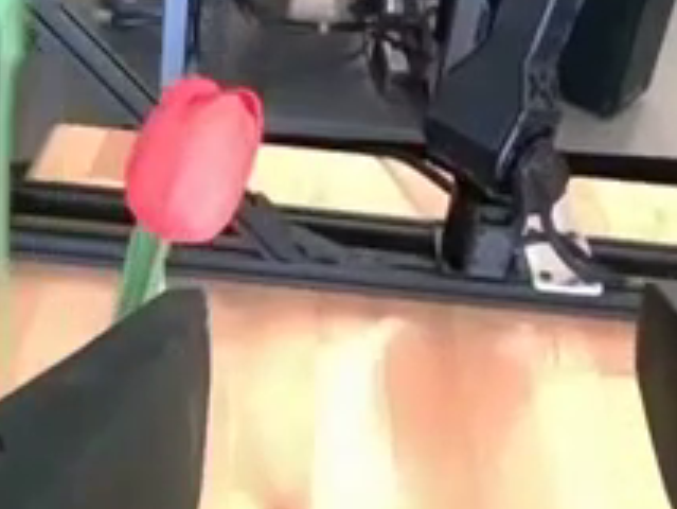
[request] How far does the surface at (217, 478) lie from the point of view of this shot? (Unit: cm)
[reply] 60.0 centimetres
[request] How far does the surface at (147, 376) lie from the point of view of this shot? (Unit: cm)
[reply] 8.7 centimetres
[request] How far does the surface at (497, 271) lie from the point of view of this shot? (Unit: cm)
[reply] 74.3 centimetres
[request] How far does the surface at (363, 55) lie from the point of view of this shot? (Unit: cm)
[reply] 253.6 centimetres
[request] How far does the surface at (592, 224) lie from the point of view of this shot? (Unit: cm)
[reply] 84.0 centimetres
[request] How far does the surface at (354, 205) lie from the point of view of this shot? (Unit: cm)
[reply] 82.5 centimetres
